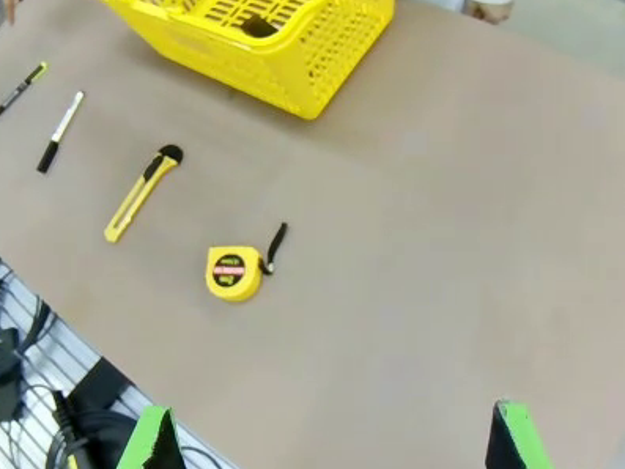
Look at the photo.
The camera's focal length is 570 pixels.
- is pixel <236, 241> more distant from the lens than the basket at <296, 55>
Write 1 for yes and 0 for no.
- 1
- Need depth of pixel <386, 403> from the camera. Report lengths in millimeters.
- Pixel <386, 403> sits about 537 millimeters away.
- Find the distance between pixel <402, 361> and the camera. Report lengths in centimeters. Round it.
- That's 55 centimeters.
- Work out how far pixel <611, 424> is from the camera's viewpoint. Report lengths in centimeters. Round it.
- 47 centimeters from the camera.
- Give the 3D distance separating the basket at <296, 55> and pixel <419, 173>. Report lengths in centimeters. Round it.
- Close to 19 centimeters.
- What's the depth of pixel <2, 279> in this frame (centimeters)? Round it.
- I'd estimate 89 centimeters.
